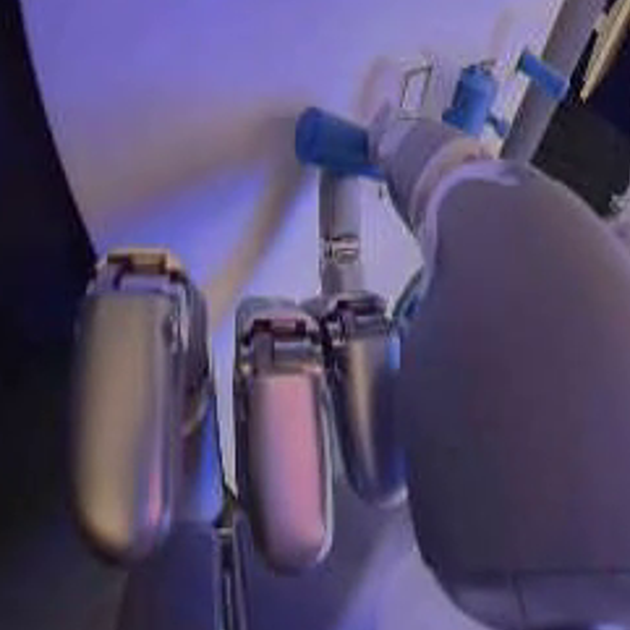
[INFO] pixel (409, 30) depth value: 121 millimeters.
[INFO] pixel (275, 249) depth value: 150 millimeters.
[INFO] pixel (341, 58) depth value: 110 millimeters.
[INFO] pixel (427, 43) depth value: 134 millimeters.
